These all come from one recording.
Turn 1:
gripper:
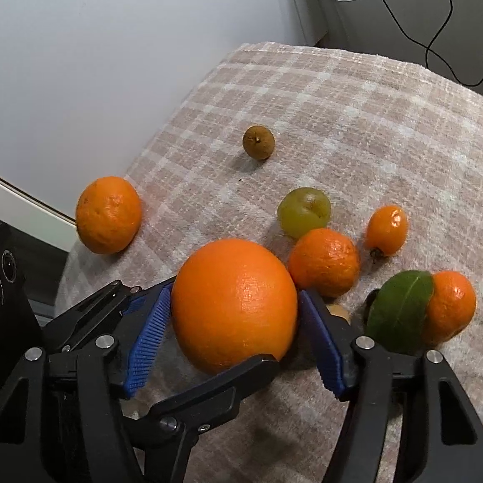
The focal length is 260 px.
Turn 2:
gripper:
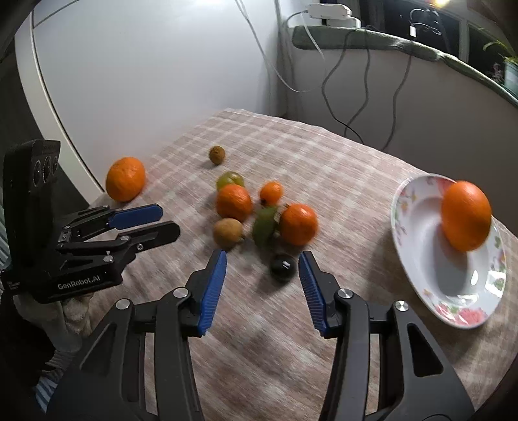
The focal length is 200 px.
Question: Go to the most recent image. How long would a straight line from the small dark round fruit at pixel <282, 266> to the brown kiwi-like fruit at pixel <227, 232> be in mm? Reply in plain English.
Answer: Straight-line distance, the small dark round fruit at pixel <282, 266> to the brown kiwi-like fruit at pixel <227, 232>: 60 mm.

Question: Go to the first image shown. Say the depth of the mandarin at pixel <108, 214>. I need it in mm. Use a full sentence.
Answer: The distance from the camera to the mandarin at pixel <108, 214> comes out to 200 mm.

